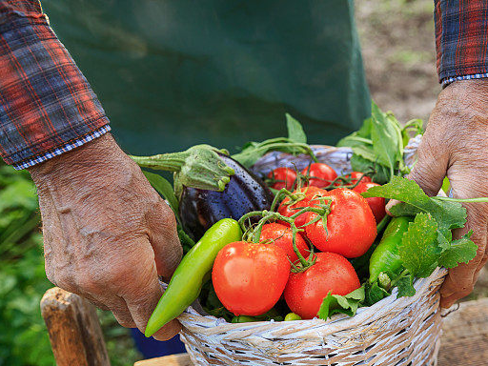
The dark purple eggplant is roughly 4 in across.
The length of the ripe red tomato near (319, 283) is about 3 in.
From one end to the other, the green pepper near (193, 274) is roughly 5 in.
